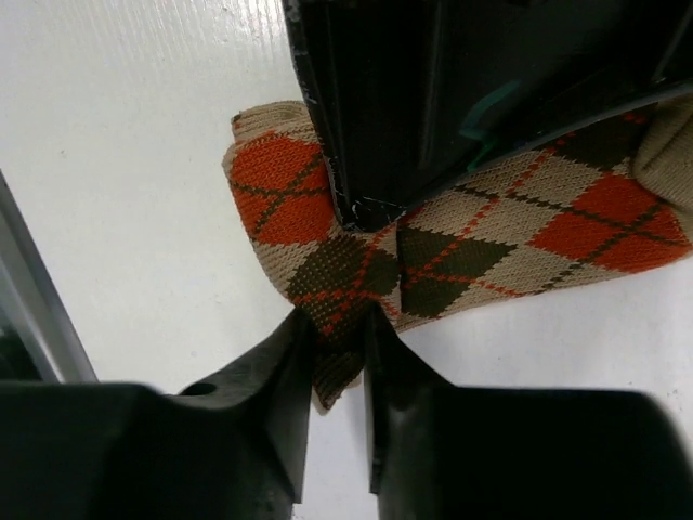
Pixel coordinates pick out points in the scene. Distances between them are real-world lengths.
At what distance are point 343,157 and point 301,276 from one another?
3.8 centimetres

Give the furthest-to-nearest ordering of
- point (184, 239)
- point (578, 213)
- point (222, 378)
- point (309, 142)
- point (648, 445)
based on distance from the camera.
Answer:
point (184, 239) > point (578, 213) > point (309, 142) > point (222, 378) > point (648, 445)

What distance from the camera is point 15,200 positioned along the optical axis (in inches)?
6.59

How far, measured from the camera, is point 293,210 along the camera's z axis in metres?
0.117

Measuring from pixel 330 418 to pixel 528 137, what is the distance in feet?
0.480

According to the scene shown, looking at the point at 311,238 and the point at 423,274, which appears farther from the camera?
the point at 423,274

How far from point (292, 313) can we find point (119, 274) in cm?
9.1

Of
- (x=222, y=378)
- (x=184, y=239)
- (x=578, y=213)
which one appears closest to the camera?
(x=222, y=378)

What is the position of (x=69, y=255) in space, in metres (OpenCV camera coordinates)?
(-0.117, -0.001, 0.173)

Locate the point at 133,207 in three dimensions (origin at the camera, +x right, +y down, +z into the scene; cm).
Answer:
(-8.5, -1.9, 16.3)

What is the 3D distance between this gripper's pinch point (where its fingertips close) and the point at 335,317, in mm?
24

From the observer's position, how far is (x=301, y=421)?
109 millimetres

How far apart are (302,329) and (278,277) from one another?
0.059 feet

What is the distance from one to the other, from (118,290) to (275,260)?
95 millimetres

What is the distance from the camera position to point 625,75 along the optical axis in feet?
0.258

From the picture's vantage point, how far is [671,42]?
6.9 cm

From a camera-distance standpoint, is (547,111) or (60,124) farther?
(60,124)

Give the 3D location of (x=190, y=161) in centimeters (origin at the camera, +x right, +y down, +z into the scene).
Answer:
(-6.0, -3.5, 15.4)

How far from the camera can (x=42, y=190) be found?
16.4 centimetres

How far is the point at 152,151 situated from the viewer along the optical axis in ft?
0.507

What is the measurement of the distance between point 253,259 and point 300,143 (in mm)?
66

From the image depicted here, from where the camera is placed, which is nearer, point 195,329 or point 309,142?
point 309,142

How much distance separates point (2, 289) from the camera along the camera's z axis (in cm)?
17.8

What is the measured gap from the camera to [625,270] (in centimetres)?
14.5

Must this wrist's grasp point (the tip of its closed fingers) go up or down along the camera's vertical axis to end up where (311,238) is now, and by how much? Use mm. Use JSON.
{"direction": "up", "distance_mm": 24}

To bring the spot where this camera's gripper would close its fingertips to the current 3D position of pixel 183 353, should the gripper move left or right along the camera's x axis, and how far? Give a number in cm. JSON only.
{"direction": "left", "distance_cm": 7.0}

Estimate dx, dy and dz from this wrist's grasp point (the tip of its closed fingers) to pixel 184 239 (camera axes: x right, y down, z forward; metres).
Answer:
(-0.061, -0.025, 0.016)
